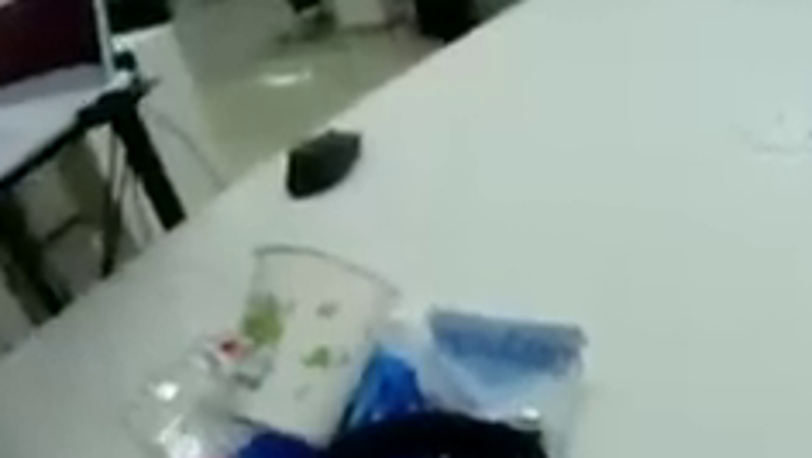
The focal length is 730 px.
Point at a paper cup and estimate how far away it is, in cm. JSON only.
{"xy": [314, 315], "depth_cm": 33.0}
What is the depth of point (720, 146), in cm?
53.4
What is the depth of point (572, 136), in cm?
61.1
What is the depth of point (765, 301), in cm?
37.5
